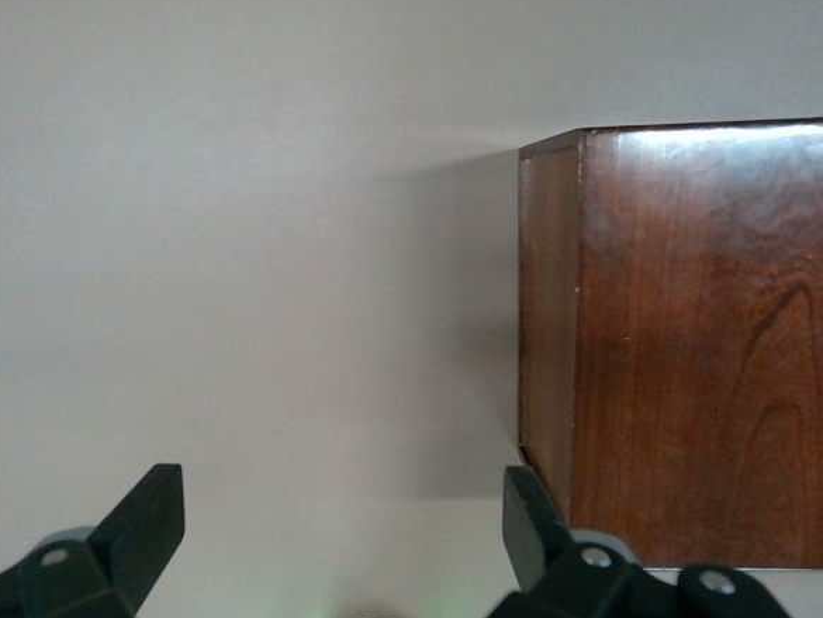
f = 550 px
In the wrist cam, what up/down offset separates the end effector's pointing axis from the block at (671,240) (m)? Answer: 0.077 m up
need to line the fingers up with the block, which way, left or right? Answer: Right
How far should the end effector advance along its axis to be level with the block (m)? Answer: ~0.227 m
